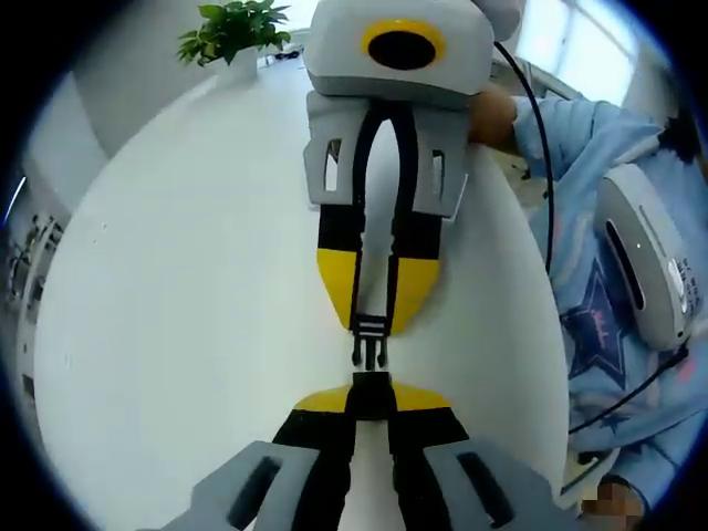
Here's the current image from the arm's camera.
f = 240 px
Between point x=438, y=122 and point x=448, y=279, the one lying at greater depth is point x=448, y=279.
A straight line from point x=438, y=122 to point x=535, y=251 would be 0.143 meters long.
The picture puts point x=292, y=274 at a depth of 0.152 meters.
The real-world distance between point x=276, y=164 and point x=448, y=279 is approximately 0.201 meters.
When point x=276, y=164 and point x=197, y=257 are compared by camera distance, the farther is point x=276, y=164.
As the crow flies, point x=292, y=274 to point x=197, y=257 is 0.093 meters.
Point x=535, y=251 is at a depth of 0.160 meters.
